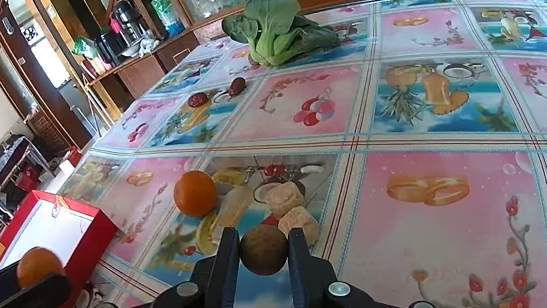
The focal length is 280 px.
Prompt: Suppose the image is mirrored top-to-bottom; is the small brown round fruit seen at [264, 248] then positioned higher in it than the orange seen at [193, 193]?
Response: yes

Prompt: In image terms, which way, left or right, should the gripper shift to go from the orange seen at [193, 193] over to the beige chunk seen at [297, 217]?
Response: right

Prompt: In a mirrored, selfie-style preview of this shot, which way from the beige chunk is the orange seen at [193, 193]: right or left?
Response: right

